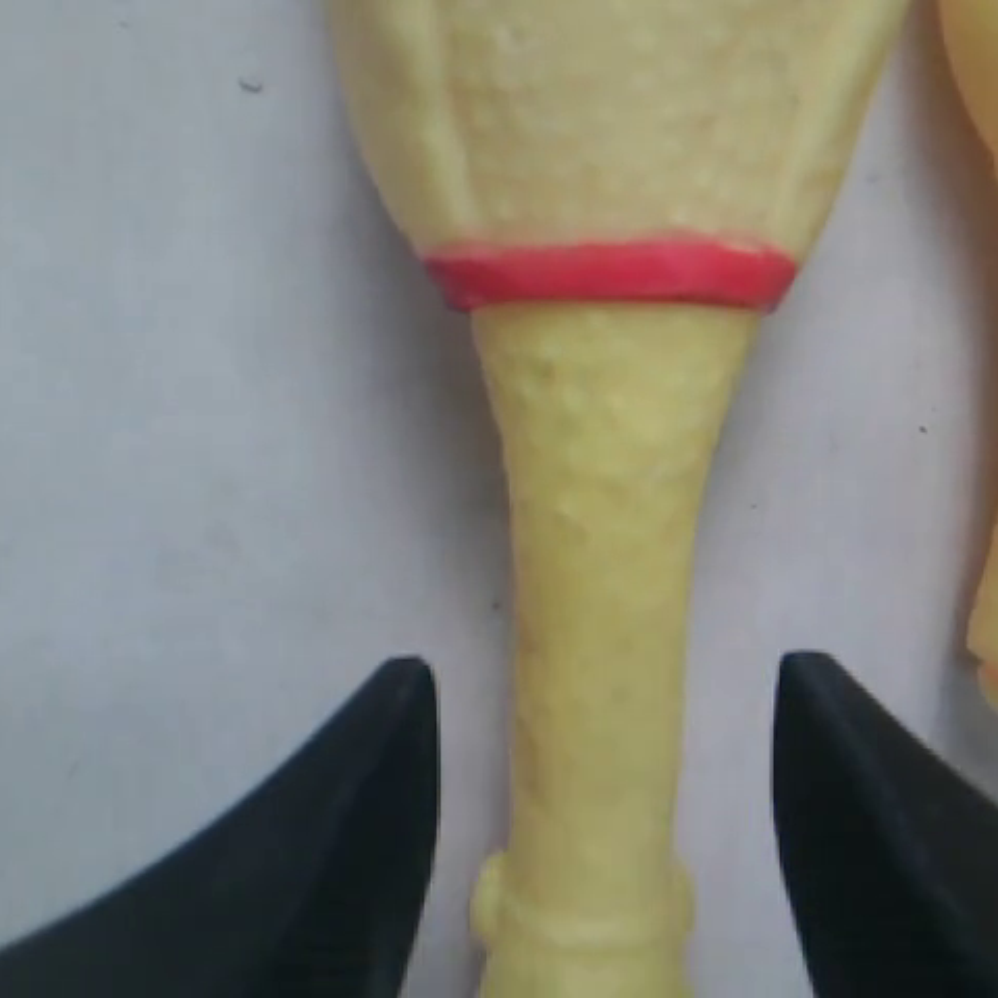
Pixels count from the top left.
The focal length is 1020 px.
1. How much farther forward along the gripper's axis is the long yellow rubber chicken at (608, 175) than the fingertips in cm? Roughly is fine.
2
2. To point the jaws dead-on at the long yellow rubber chicken at (608, 175), how much should they move horizontally and vertically in the gripper's own frame in cm? Roughly is fine. Use signs: + is right and up.
[0, 6]
